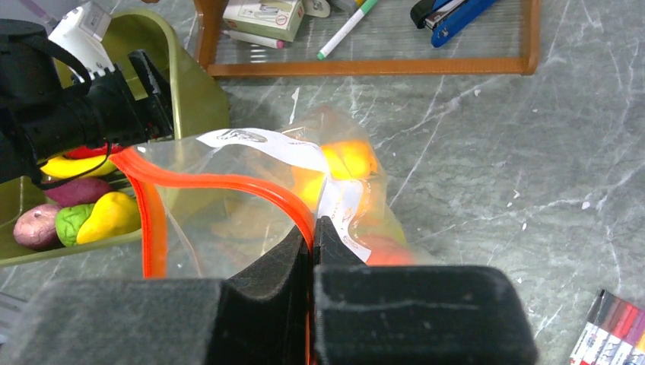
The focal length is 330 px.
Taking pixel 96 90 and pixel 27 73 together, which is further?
pixel 96 90

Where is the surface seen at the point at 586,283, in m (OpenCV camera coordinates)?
(0.308, 0.122, 0.389)

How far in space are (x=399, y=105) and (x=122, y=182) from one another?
455 millimetres

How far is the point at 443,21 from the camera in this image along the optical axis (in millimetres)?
432

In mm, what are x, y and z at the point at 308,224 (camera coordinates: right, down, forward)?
(-8, 17, 128)

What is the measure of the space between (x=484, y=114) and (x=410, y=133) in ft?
0.33

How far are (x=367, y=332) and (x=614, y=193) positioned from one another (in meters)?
0.51

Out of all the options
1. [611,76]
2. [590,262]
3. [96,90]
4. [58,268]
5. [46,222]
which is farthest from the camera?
[58,268]

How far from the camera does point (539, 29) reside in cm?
41.2

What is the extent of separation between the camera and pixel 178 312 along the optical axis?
3.1cm

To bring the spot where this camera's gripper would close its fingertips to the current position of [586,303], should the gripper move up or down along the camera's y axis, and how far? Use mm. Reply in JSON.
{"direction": "down", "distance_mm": 127}

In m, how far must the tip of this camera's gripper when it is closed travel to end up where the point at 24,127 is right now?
0.30

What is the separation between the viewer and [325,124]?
1.595 feet

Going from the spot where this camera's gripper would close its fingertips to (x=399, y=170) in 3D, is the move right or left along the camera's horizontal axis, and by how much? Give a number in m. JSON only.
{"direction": "right", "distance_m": 0.105}

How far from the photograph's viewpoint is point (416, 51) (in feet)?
1.57

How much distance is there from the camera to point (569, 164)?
1.359 ft

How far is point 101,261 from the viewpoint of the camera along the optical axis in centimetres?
54.3

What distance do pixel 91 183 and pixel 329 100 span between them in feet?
1.26

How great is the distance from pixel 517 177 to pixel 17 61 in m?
0.54

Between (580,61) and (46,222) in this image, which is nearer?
(580,61)

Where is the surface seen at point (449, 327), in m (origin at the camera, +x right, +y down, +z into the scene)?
(0.011, 0.013, 0.029)

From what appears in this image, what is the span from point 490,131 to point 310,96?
10.34 inches

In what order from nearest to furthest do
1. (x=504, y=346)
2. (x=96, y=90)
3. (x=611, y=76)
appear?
(x=504, y=346)
(x=96, y=90)
(x=611, y=76)

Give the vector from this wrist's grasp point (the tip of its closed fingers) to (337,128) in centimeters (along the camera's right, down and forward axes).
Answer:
(1.9, -9.4, 33.2)

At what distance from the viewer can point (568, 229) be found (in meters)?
0.40

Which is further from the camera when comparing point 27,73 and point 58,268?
point 58,268

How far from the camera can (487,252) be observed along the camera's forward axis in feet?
1.37
